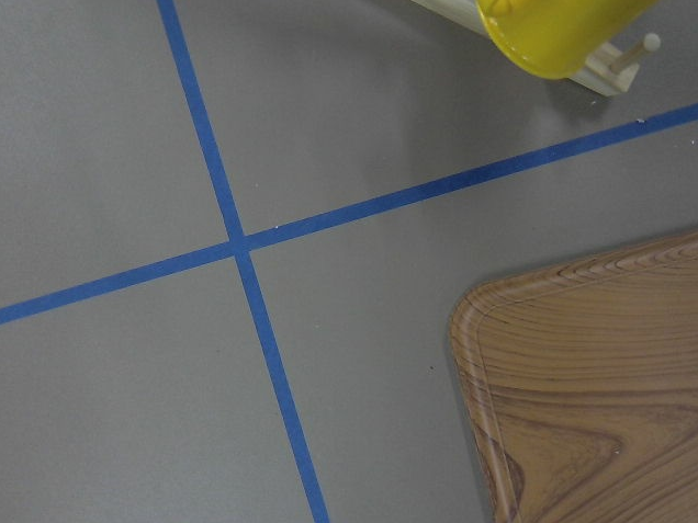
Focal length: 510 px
Length of the straight line joining the spot at (600, 246) and the spot at (606, 479) in m? Number only.
Answer:
0.146
Length of the straight line joining the spot at (12, 375) and the spot at (217, 387) in m? Number only.
Answer:
0.137
Length of the straight line joining the spot at (215, 163) and the spot at (580, 360) in m? Number only.
Answer:
0.259
So how far away from us is the spot at (606, 479) in this picture in m? Number only.
Answer:
0.316
At what distance from the camera does the spot at (600, 246) appear in m? Number only.
Answer:
0.324
depth from camera for the spot at (12, 375)
Use m. Number only.
Answer:
0.336
